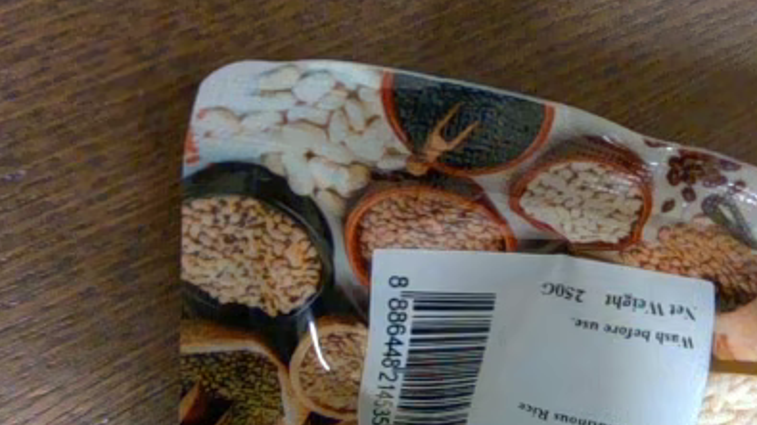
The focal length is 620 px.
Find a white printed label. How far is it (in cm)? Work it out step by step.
Location: (535, 366)
Edge pixels: (365, 374), (702, 390)
Size in the image = √((702 − 365)² + (390 − 374)²) = 337 px
Physical size ≈ 4.8 cm
Distance = focal length × physical size ÷ size in the image = 620 × 4.8 ÷ 337 = 8.8 cm
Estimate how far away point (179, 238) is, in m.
0.08
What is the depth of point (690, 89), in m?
0.10
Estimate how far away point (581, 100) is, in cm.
9.9
